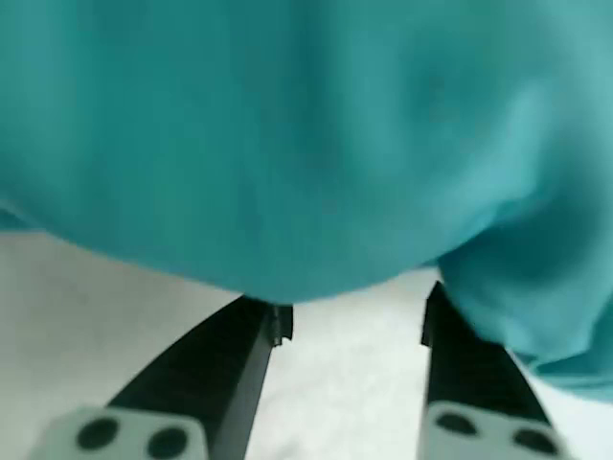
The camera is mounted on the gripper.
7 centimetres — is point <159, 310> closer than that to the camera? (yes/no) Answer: no
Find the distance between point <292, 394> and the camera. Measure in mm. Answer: 150 millimetres
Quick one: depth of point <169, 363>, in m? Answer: 0.094 metres
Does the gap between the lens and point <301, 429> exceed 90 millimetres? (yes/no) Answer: yes
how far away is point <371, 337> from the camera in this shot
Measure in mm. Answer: 149 millimetres
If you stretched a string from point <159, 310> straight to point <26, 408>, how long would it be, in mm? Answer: 55 millimetres
